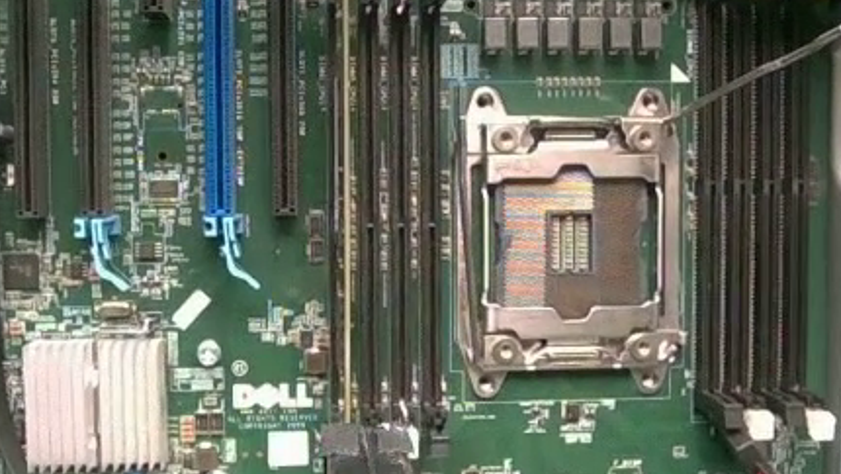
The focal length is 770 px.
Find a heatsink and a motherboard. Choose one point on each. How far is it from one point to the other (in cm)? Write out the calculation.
Heatsink: pixel (94, 392), depth ~ 24.7 cm
Motherboard: pixel (351, 159), depth ~ 25.5 cm
Offset across the image ~ 11.2 cm
Depth offset = 25.5 - 24.7 = 0.8 cm
Straight-line distance = sqrt(offset across the image**2 + depth offset**2) = sqrt(11.2**2 + 0.8**2) = 11.2 cm
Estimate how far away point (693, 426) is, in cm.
26.3
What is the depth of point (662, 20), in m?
0.258
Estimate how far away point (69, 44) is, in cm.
25.3
